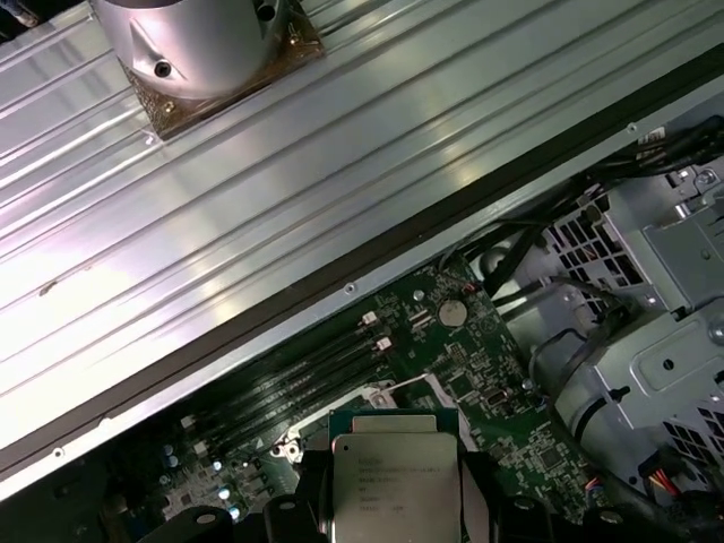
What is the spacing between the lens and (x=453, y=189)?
37.0 centimetres

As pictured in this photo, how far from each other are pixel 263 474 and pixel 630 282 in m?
0.28

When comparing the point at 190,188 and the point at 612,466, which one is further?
the point at 190,188

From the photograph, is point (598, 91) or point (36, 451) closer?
point (36, 451)

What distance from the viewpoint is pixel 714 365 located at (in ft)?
0.79

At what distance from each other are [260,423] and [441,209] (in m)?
0.22

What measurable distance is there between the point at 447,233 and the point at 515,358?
0.17m

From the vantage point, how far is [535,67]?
37.7 centimetres

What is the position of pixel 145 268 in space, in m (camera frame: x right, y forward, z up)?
(-0.179, 0.371, 0.008)

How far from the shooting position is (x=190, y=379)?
18.4cm

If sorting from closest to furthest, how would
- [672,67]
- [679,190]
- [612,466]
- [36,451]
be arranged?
[36,451], [679,190], [612,466], [672,67]

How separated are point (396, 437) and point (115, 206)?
0.34 metres

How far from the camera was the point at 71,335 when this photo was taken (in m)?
0.37

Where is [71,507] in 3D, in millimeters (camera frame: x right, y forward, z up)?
(-164, 251, -130)

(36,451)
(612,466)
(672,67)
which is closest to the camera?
(36,451)

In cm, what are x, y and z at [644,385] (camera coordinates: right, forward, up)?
(15.4, 24.1, -5.8)

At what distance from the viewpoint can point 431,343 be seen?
0.33 m

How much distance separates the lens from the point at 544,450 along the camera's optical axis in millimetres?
317

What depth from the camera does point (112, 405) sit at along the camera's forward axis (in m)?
0.18

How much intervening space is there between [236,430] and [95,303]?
165 millimetres

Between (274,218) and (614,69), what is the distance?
1.028ft

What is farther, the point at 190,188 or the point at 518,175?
the point at 190,188

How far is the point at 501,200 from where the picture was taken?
187mm
